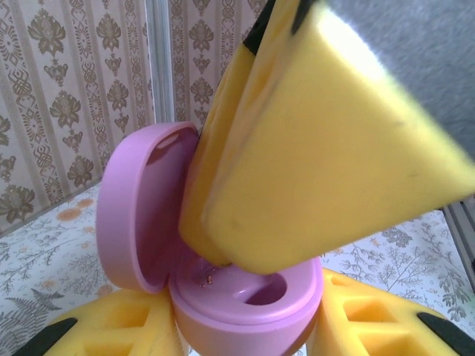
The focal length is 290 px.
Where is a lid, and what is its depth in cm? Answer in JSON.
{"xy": [149, 250], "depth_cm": 7.7}
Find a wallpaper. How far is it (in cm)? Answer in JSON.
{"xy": [76, 87], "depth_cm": 57.4}
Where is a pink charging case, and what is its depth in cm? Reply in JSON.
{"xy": [233, 311], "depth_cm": 6.0}
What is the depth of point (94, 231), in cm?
49.0
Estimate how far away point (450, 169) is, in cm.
3.7
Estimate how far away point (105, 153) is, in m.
0.69
